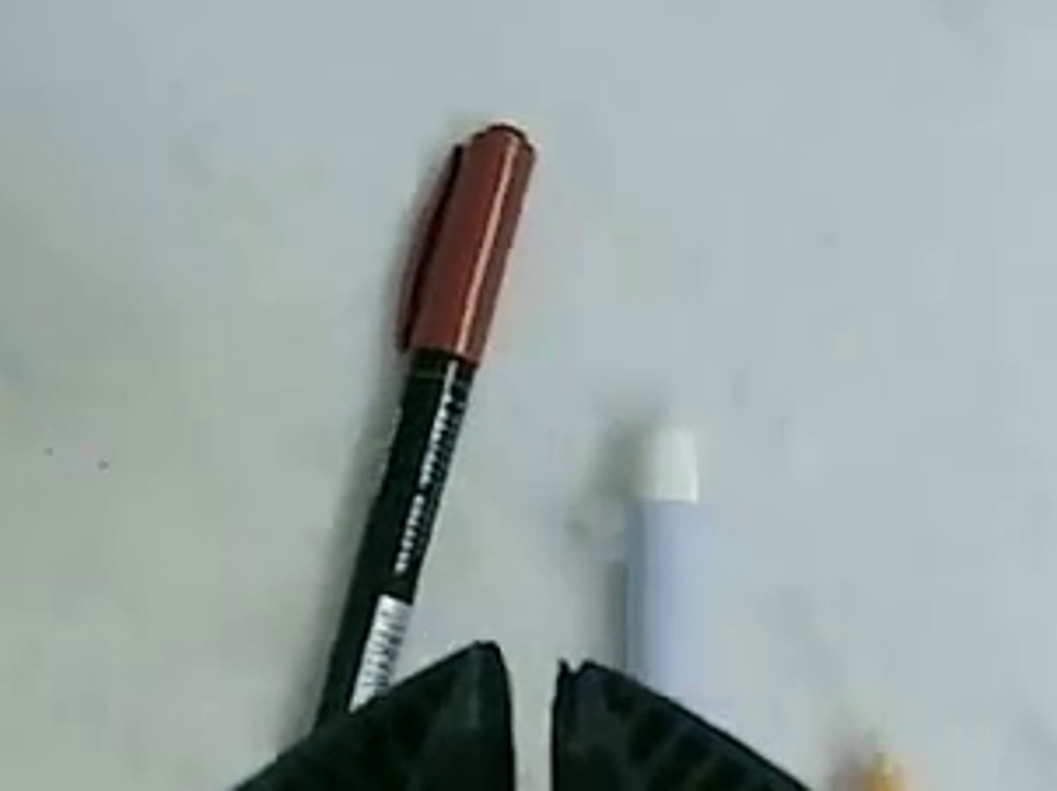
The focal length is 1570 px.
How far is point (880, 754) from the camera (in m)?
0.26
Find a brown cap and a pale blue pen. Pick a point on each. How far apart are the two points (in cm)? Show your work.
Brown cap: at (467, 225), depth ≈ 25.6 cm
Pale blue pen: at (670, 568), depth ≈ 25.8 cm
Gap across the image ≈ 6.5 cm
Depth gap = 25.8 - 25.6 = 0.2 cm
Total distance = sqrt(gap across the image^2 + depth gap^2) = sqrt(6.5^2 + 0.2^2) = 6.5 cm
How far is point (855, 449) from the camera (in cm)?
27.0
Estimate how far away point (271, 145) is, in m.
0.27
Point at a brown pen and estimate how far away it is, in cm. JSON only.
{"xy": [446, 313], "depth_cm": 25.2}
